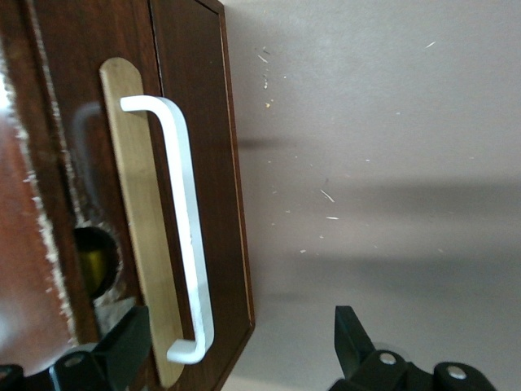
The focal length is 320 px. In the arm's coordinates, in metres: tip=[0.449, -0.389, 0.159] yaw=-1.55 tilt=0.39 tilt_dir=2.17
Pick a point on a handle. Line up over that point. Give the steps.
Handle: at (185, 352)
Spot straight below the gripper: (307, 213)
Error right in the image ≈ -0.043 m
Error up in the image ≈ -0.040 m
Image right, in the arm's axes = (cos(yaw), sin(yaw)) = (cos(-1.55), sin(-1.55)) = (0.021, -1.000)
Image up, in the arm's axes = (-sin(yaw), cos(yaw)) = (1.000, 0.021)
Move = error right × image right + error up × image up = -0.043 × (0.021, -1.000) + (-0.040) × (1.000, 0.021) = (-0.041, 0.042) m
New position = tip + move = (0.449, -0.389) + (-0.041, 0.042) = (0.408, -0.347) m
Distance to move = √((-0.041)² + 0.042²) = 0.059 m
Already lined up (within 0.02 m)? 0.059 ≥ 0.02, so no
